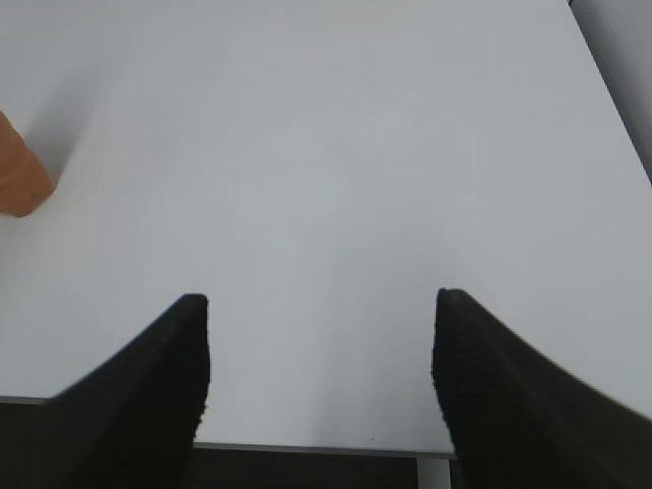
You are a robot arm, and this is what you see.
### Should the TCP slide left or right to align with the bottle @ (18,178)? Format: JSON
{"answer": "left"}

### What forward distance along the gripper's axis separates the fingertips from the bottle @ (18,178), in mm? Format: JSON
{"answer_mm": 314}

